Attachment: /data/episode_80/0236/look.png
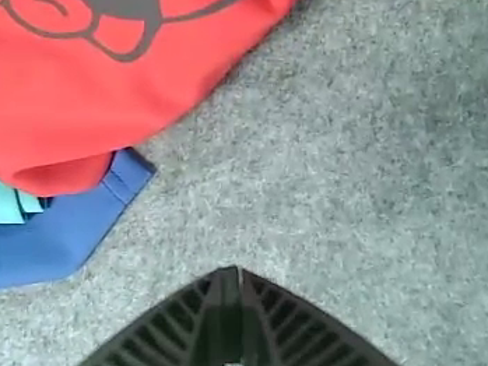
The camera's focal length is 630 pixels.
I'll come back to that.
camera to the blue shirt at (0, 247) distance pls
0.261 meters
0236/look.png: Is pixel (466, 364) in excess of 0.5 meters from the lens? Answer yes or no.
no
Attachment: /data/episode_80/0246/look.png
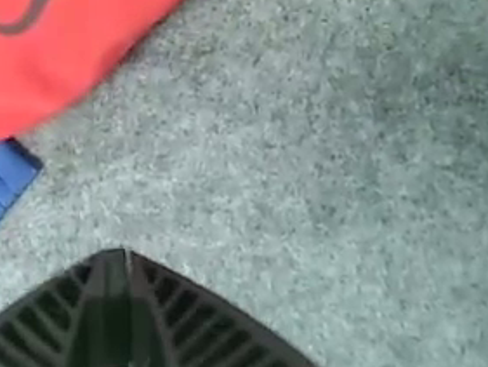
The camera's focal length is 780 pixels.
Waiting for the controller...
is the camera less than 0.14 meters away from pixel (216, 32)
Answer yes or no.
no
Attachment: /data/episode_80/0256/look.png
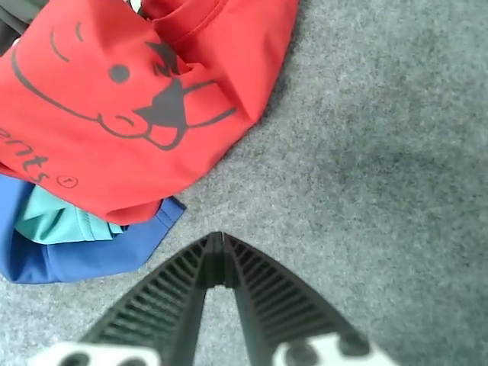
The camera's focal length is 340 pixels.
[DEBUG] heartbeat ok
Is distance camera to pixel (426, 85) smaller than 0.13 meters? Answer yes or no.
no
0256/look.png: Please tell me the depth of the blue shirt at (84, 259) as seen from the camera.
0.245 meters
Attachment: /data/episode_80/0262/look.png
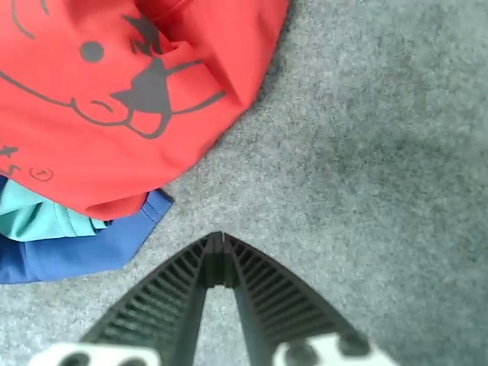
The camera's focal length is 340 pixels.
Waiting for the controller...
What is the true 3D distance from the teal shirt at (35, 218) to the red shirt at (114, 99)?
0.110 meters
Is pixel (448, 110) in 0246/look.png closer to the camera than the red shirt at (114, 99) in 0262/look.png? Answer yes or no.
no
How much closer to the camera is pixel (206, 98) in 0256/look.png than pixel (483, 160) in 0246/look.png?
0.072 meters
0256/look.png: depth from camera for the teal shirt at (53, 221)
0.236 meters
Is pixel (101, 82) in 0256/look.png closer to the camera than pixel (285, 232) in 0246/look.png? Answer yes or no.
yes
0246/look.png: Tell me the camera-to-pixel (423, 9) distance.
0.251 meters
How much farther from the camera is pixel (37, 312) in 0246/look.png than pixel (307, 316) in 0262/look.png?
0.026 meters
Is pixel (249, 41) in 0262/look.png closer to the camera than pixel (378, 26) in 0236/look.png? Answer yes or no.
yes
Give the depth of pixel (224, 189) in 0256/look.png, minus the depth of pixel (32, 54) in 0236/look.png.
0.040 meters
